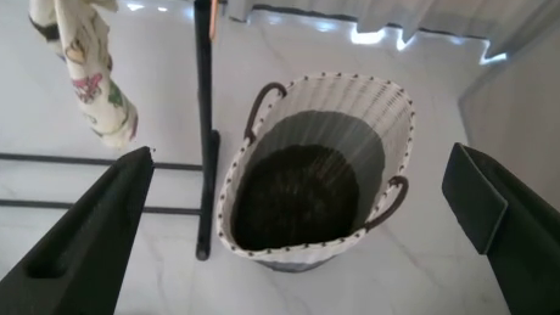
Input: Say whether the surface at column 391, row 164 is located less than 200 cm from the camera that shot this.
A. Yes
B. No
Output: A
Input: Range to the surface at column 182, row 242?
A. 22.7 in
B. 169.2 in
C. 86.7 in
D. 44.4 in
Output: D
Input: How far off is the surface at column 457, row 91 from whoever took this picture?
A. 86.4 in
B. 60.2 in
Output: B
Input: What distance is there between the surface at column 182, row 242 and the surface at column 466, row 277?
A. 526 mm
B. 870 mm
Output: B
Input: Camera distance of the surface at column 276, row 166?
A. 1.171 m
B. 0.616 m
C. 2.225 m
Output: A
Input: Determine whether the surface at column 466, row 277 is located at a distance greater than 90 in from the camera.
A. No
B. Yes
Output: A
